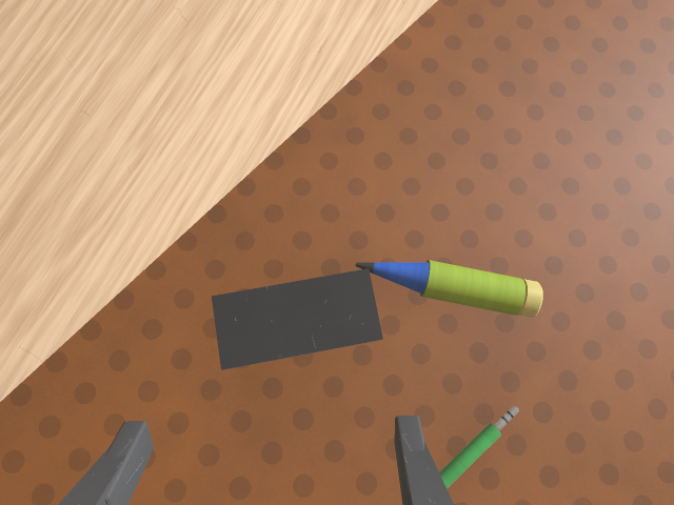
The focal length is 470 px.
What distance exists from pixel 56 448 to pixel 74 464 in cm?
1.1

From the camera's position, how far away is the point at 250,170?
0.240 meters

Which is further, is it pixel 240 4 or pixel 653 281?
pixel 240 4

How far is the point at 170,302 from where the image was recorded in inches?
8.72

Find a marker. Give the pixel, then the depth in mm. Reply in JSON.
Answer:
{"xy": [463, 285], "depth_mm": 213}

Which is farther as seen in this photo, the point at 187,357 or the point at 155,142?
the point at 155,142

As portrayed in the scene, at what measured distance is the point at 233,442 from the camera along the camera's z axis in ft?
0.689

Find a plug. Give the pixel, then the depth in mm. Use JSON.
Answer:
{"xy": [475, 448], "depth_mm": 208}

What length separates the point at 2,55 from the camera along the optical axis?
24.6 cm

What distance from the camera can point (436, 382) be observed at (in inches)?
8.66

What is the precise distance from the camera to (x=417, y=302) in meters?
0.228

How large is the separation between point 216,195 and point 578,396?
19.9cm

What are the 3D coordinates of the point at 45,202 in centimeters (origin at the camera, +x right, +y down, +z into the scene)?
(-14.2, -2.4, 23.1)

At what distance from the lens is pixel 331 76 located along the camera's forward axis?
253 mm

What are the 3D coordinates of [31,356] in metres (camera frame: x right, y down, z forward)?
(-0.139, 0.047, 0.215)

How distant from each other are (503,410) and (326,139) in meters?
0.157

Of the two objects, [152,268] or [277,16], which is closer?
[152,268]

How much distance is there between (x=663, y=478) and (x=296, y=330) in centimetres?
18.1

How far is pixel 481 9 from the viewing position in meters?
0.265

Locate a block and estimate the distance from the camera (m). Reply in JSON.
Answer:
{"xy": [295, 319], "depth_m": 0.201}
